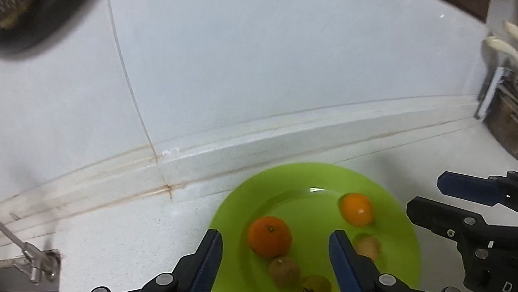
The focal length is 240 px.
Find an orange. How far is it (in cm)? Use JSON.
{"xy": [268, 235], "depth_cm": 19.8}
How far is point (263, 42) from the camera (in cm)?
20.7
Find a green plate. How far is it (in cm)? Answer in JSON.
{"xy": [300, 193], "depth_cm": 26.3}
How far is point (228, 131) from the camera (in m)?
0.27
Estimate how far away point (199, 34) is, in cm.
17.9
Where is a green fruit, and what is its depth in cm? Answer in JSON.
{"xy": [315, 289], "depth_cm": 17.2}
